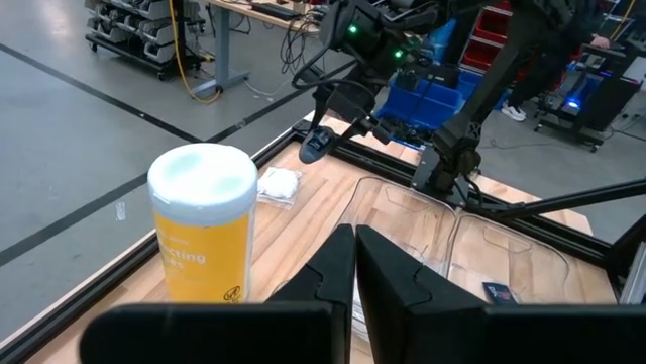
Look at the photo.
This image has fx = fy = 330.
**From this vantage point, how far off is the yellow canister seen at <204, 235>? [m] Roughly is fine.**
0.32 meters

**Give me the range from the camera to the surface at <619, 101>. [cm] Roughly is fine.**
326 centimeters

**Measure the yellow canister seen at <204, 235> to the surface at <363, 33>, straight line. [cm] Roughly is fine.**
33 centimeters

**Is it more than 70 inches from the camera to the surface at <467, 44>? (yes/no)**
Yes

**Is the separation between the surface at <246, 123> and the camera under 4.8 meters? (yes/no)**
Yes

